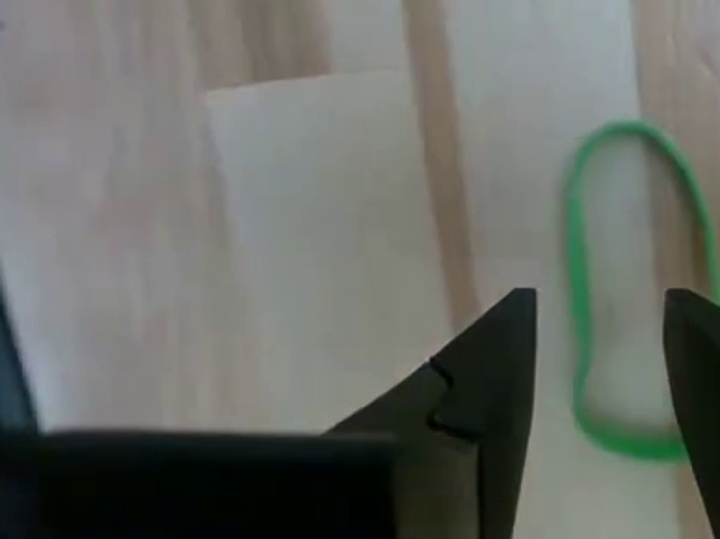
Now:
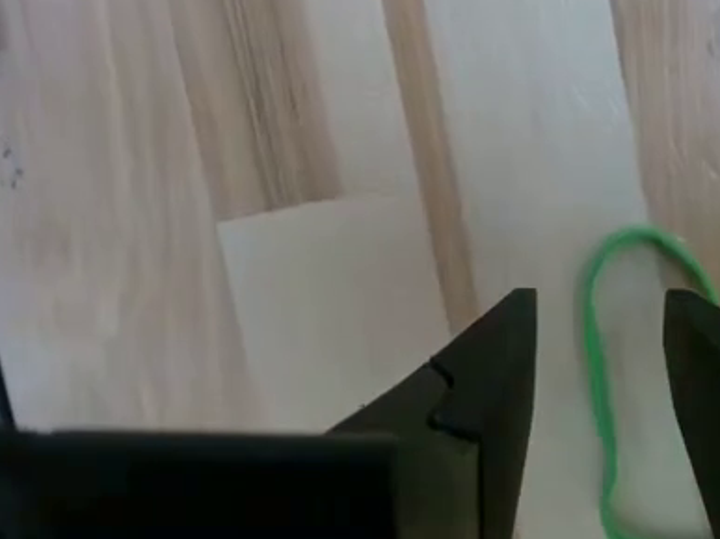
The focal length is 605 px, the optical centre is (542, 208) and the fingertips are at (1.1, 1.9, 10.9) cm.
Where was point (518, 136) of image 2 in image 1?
[515, 21]
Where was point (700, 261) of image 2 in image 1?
[688, 158]
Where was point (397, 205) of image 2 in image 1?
[388, 86]
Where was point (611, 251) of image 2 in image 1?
[599, 142]
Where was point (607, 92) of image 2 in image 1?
out of view
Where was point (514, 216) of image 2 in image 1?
[506, 105]
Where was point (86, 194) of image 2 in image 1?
[70, 53]
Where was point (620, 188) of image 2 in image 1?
[613, 82]
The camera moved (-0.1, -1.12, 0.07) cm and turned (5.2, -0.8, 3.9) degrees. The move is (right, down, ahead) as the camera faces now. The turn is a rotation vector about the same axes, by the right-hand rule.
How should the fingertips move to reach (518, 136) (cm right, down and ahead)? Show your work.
In image 1: (515, 21)
Lens distortion: small
Without the rotation = (515, 21) rotated by (-5.2, 0.8, -3.9) degrees = (513, 82)
Disparity in y = 82 - 136 = -54 px
Pixels from centre = 82 - 208 = -126 px
Depth = (focal length × move down - pixels from centre × move ahead) / disparity = (605 × (-1.12) - (-126) × 0.07) / (-54) = (-677.6 - (-8.82)) / (-54) = -668.78 / (-54) = 12.4 cm
Right of the camera = (x - centre x) × depth / focal length = (518 - 542) × 12.4 / 605 = -0.5 cm
Down from the camera = (y - centre y) × depth / focal length = (136 - 208) × 12.4 / 605 = -1.5 cm
From the fingertips = (right, down, depth) - fingertips = (-0.5, -1.5, 12.4) - (1.1, 1.9, 10.9) = (-1.6, -3.4, 1.5) cm
Between the fingers? no
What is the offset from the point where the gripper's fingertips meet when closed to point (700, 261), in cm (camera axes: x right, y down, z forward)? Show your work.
In image 1: (688, 158)
Lens distortion: small
Without the rotation = (688, 158) rotated by (-5.2, 0.8, -3.9) degrees = (694, 203)
Disparity in y = 203 - 261 = -58 px
Pixels from centre = 203 - 208 = -5 px
Depth = (focal length × move down - pixels from centre × move ahead) / disparity = (605 × (-1.12) - (-5) × 0.07) / (-58) = (-677.6 - (-0.35)) / (-58) = -677.25 / (-58) = 11.7 cm
Right of the camera = (x - centre x) × depth / focal length = (700 - 542) × 11.7 / 605 = 3.1 cm
Down from the camera = (y - centre y) × depth / focal length = (261 - 208) × 11.7 / 605 = 1.0 cm
From the fingertips = (right, down, depth) - fingertips = (3.1, 1.0, 11.7) - (1.1, 1.9, 10.9) = (2.0, -0.9, 0.8) cm
Between the fingers? maybe
